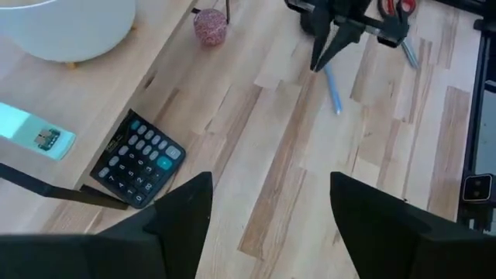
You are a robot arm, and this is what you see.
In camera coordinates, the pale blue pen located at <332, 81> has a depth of 19.5 in.
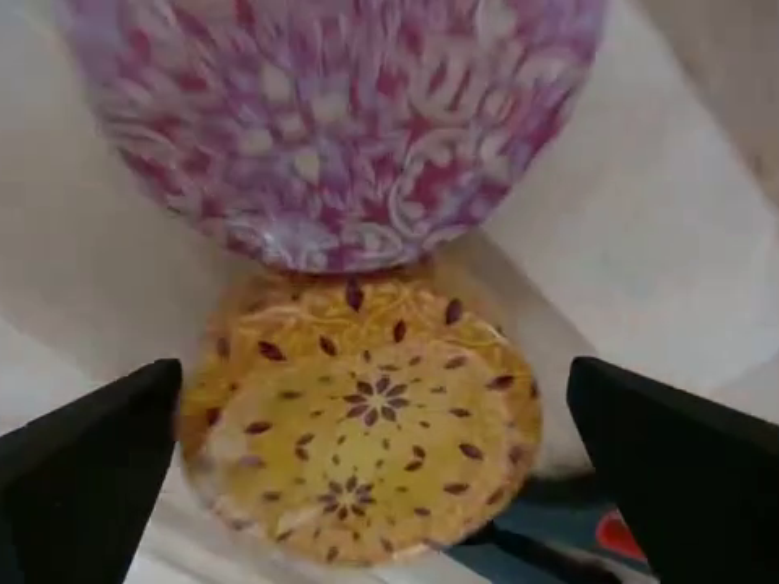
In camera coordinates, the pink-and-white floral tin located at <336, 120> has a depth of 2.4 in.
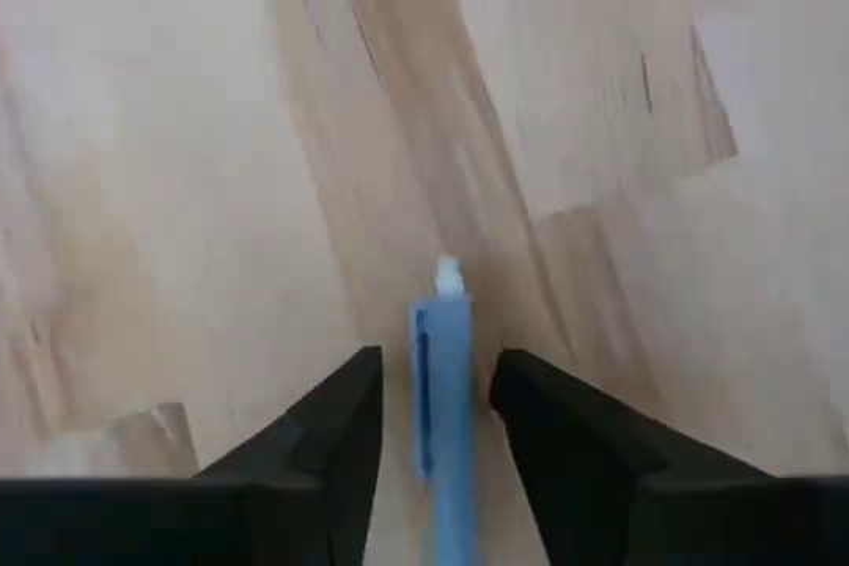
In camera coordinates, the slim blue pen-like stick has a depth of 4.3 in.
